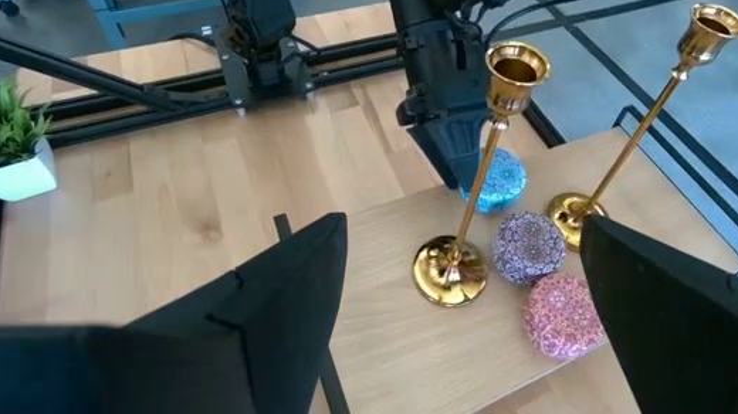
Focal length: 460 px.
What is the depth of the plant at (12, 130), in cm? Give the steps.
True span ≈ 9.5 cm
Opposite edges: (12, 80), (12, 163)
Span in pixels = 163 − 80 = 83 px
Depth = focal length × true span ÷ span in pixels = 460 × 9.5 ÷ 83 = 52.7 cm
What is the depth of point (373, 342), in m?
0.369
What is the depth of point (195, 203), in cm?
59.5
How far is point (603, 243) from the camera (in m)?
0.094
